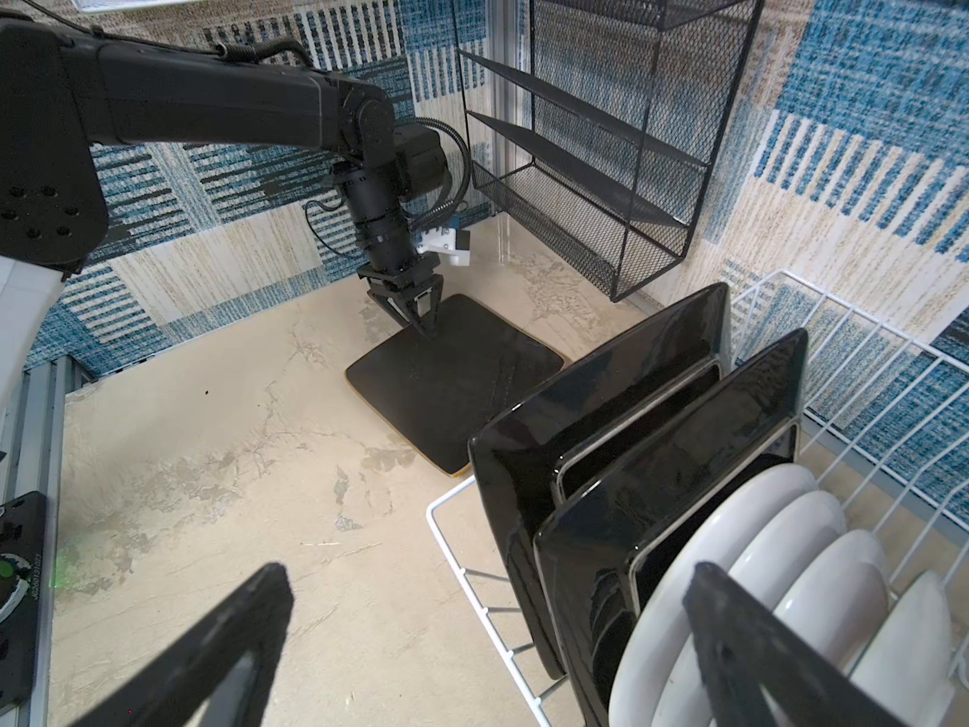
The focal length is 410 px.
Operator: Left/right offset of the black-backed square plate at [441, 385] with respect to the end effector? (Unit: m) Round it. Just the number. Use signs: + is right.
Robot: -0.06
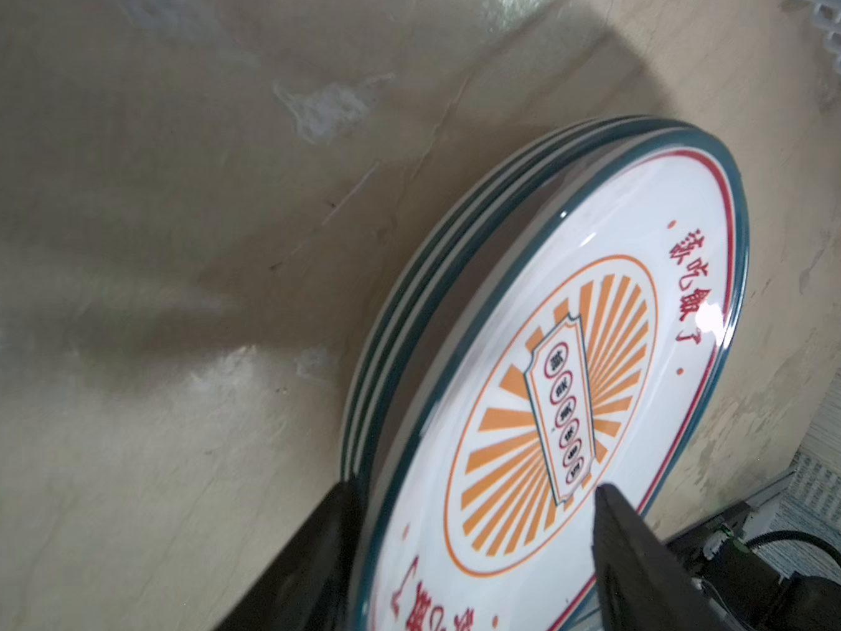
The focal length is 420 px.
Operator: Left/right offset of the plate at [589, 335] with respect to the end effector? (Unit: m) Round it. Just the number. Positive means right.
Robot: +0.04
